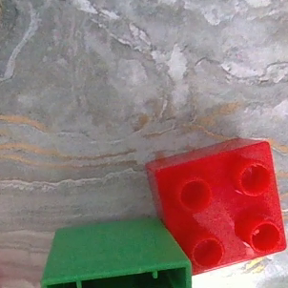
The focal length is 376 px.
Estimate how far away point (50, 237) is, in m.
0.12
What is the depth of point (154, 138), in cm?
11.5
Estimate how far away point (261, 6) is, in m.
0.11
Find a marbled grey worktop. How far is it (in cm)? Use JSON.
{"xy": [94, 84], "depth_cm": 11.0}
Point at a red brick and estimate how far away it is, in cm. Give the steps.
Location: (217, 203)
Edges: (163, 220), (278, 190)
Size in pixels = √((278 − 163)² + (220 − 190)²) = 119 px
Physical size ≈ 3.4 cm
Depth = focal length × physical size / size in pixels = 376 × 3.4 / 119 = 10.7 cm
